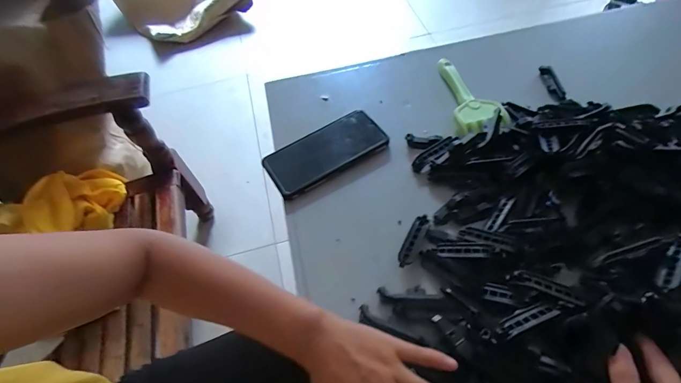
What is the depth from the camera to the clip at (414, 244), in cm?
42.5
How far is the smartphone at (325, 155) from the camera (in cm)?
51.1
